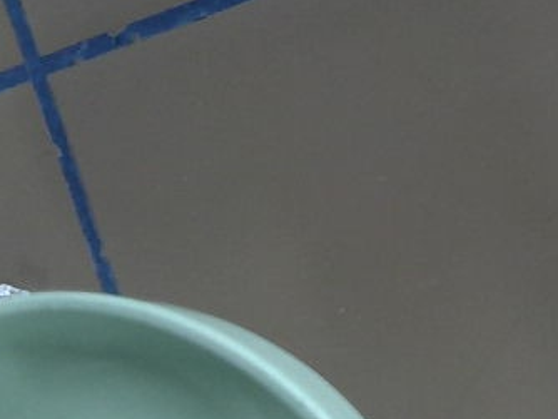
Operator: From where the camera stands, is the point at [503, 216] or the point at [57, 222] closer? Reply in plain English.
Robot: That's the point at [503, 216].
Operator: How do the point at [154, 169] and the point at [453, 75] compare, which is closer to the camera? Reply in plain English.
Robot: Looks like the point at [453, 75].
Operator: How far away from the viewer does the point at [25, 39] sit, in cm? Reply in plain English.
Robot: It's roughly 42.6 centimetres from the lens.
